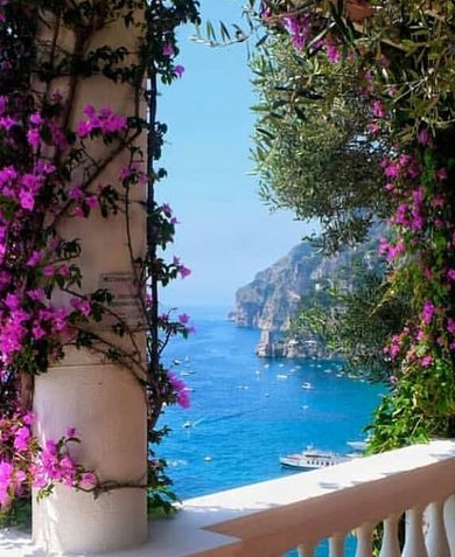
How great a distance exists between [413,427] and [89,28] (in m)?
2.46

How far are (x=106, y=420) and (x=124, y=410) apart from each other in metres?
0.05

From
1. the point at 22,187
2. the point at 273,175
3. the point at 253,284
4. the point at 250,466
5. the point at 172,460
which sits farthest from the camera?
the point at 250,466

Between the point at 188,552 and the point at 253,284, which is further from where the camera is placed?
the point at 253,284

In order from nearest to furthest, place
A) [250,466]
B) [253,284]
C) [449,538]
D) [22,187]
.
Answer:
[22,187]
[449,538]
[253,284]
[250,466]

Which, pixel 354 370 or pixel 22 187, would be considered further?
pixel 354 370

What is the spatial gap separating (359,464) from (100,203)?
65.0 inches

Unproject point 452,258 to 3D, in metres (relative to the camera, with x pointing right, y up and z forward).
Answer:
(0.94, 0.08, 3.40)

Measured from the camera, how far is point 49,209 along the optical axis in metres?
1.91

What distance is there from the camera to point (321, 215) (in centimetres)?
601

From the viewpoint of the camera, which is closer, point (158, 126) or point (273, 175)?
point (158, 126)

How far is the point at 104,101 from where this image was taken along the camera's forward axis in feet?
6.52

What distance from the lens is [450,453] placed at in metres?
3.30

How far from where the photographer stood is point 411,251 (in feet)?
11.5

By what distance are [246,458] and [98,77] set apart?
20870 millimetres

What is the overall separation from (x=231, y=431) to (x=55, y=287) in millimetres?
22353

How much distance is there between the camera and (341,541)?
279 centimetres

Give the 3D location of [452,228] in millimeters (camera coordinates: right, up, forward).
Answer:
(943, 212, 3391)

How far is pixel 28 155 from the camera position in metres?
1.90

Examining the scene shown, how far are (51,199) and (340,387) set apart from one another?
43.3 feet

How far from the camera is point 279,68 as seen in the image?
5.35m

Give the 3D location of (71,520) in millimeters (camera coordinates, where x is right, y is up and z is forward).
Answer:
(-381, -589, 2011)

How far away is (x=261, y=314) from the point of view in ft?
46.6
